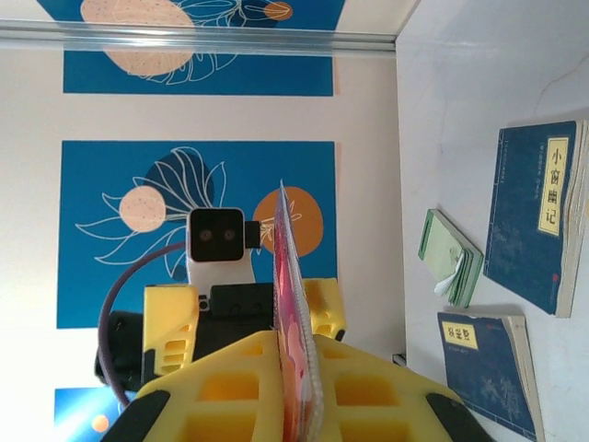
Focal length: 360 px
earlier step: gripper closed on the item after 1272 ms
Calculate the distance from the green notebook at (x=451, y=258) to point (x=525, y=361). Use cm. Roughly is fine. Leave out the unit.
17

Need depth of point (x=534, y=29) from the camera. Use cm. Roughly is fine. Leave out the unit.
39

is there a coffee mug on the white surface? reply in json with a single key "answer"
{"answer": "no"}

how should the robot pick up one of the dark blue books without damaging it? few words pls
grip gently by the spine

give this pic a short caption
yellow gripper holding a thin pinkish packet

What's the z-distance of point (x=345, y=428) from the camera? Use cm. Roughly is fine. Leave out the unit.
6

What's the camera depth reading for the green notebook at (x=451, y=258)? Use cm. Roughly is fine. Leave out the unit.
53

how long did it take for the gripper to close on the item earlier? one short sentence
it took 1272 ms to close on the item.

